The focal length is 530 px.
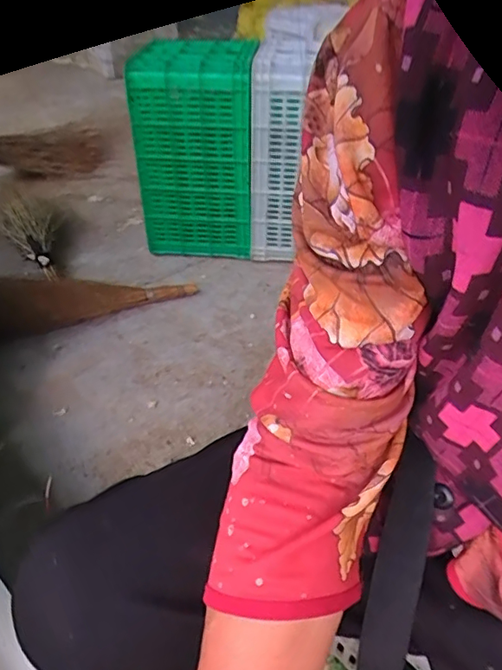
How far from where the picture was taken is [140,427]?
106.3cm

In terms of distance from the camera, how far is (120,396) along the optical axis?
1132 mm

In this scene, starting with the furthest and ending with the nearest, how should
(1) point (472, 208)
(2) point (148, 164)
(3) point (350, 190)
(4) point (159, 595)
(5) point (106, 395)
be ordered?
(2) point (148, 164)
(5) point (106, 395)
(4) point (159, 595)
(3) point (350, 190)
(1) point (472, 208)

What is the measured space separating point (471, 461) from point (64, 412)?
0.941 meters

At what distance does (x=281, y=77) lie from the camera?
4.231 feet

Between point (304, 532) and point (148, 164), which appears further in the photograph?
point (148, 164)

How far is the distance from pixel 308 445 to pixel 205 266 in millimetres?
1291

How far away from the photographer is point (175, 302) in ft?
4.601

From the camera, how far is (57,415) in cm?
107.3

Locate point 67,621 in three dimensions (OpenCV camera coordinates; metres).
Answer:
(-0.119, 0.186, 0.342)

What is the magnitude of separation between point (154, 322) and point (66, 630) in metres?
1.021

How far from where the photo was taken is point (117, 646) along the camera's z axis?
0.358 metres

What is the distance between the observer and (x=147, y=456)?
1013 millimetres

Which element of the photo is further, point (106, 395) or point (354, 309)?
point (106, 395)

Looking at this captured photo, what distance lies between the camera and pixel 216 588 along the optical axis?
0.962 ft

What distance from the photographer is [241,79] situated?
1299 millimetres

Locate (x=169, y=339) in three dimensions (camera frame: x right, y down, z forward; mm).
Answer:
(-200, 12, 1291)

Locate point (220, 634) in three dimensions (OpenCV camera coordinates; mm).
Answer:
(-16, 158, 279)

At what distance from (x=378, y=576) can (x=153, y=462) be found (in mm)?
684

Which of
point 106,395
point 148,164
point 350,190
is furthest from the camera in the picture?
point 148,164

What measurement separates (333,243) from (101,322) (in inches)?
44.09

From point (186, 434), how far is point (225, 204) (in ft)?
2.498

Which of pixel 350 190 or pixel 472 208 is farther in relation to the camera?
pixel 350 190
